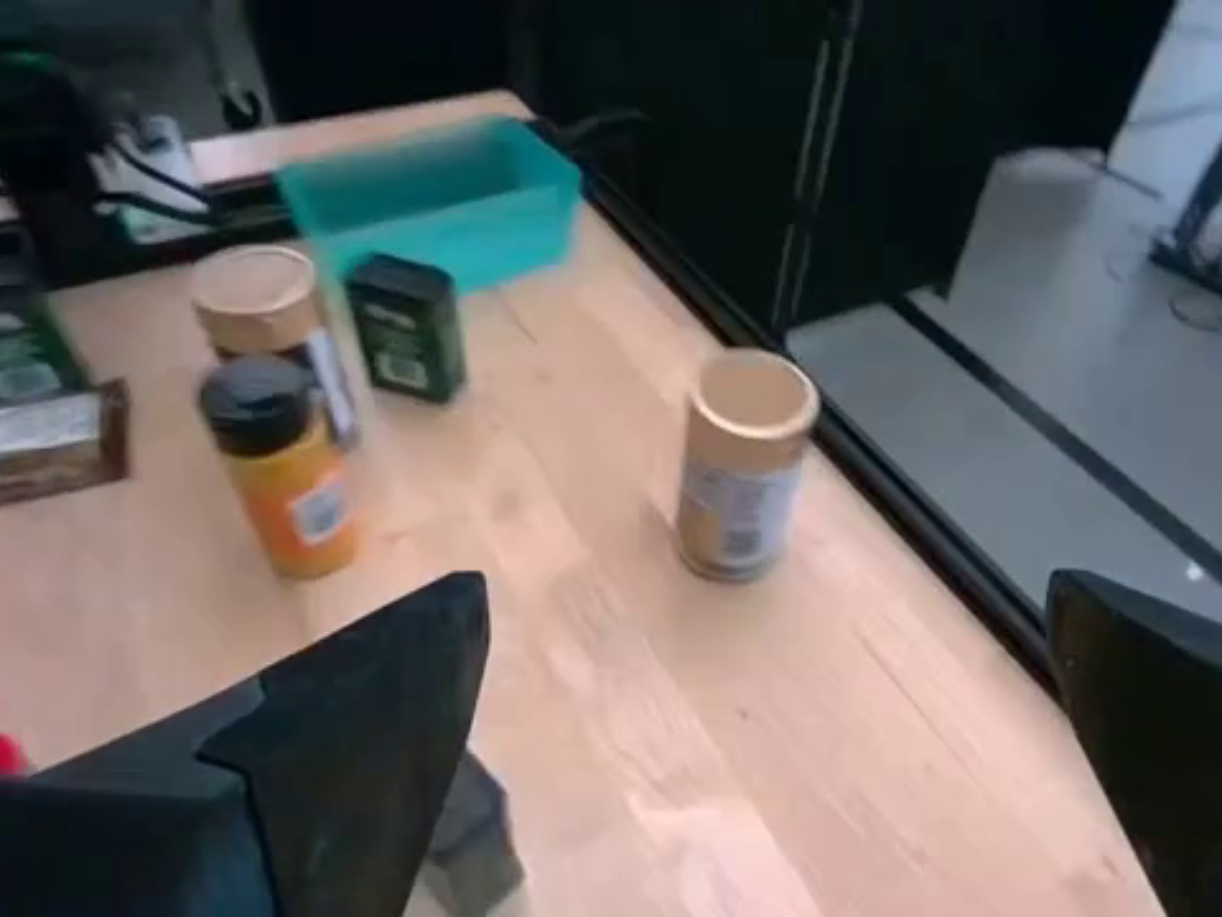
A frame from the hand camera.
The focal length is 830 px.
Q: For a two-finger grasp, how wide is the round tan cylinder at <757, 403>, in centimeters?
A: Just about 5.5 centimeters.
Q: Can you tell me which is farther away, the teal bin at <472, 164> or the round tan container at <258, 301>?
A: Probably the teal bin.
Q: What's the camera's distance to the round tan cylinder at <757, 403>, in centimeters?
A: Estimated at 37.4 centimeters.
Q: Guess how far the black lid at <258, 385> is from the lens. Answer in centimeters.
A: That's 34.9 centimeters.
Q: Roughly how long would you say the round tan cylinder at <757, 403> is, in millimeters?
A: 121 millimeters or so.
